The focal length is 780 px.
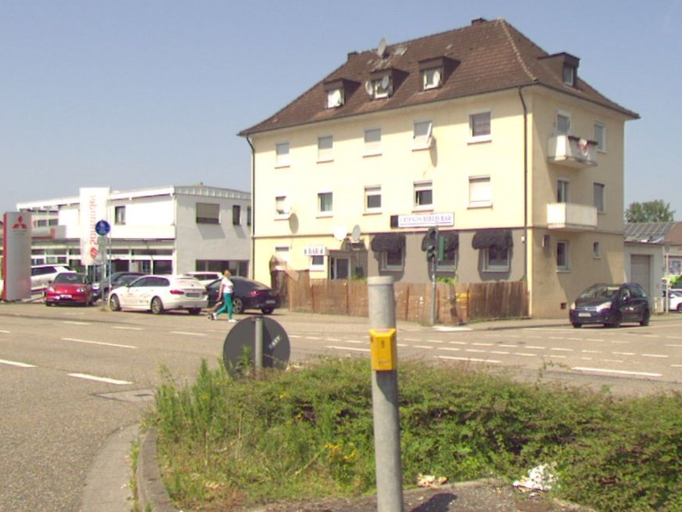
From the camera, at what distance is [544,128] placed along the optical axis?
33599mm

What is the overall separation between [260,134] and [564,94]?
1756 centimetres

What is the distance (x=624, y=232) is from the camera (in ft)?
128

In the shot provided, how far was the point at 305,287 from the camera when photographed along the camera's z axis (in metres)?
34.9

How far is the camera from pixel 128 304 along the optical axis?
99.9 ft

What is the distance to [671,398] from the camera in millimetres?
10196

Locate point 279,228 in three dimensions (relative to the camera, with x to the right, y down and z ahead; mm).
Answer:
(-3384, -1510, 43941)

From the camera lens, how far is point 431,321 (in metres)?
30.0

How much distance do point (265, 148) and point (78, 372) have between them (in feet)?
110

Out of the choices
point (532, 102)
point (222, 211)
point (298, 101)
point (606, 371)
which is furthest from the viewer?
point (222, 211)

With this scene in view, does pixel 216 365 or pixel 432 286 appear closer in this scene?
pixel 216 365

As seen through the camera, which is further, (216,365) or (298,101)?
(298,101)

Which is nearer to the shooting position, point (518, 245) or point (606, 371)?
point (606, 371)

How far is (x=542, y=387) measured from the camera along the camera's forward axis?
11.4 metres

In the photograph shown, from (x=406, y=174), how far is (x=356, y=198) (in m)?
3.35

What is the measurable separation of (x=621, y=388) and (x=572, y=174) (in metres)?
25.5

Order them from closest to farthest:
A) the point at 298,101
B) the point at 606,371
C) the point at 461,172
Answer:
1. the point at 606,371
2. the point at 461,172
3. the point at 298,101

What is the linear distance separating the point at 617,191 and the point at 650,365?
2552cm

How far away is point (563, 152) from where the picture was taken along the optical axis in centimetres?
3326

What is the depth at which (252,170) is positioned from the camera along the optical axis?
4573 cm

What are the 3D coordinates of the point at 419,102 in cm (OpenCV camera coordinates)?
(378, -710, 3714)

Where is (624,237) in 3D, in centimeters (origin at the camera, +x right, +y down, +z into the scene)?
(1429, -89, 3911)

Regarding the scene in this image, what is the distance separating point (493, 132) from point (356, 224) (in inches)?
353
